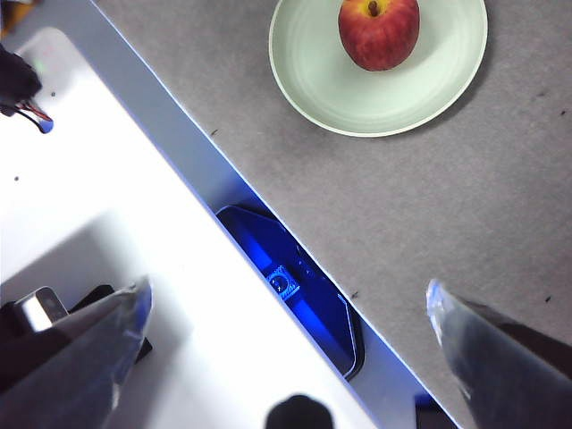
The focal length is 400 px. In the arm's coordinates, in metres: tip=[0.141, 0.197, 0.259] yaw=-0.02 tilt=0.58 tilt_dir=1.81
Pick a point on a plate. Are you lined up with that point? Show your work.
Plate: pixel (357, 98)
Spot straight below the gripper: (332, 290)
Offset right in the picture: about 0.025 m
Offset up in the picture: about 0.187 m
Picture right, in the arm's axes = (cos(yaw), sin(yaw)) = (cos(-0.02), sin(-0.02)) = (1.000, -0.020)
Picture up, in the arm's axes = (-sin(yaw), cos(yaw)) = (0.020, 1.000)
Move = offset right * picture right + offset up * picture up = 0.025 * (1.000, -0.020) + 0.187 * (0.020, 1.000) = (0.029, 0.186) m
New position = tip + move = (0.141, 0.197) + (0.029, 0.186) = (0.170, 0.383) m
Length of the move = sqrt(0.029^2 + 0.186^2) = 0.188 m
Lined up (within 0.02 m)? 0.188 >= 0.02, so no
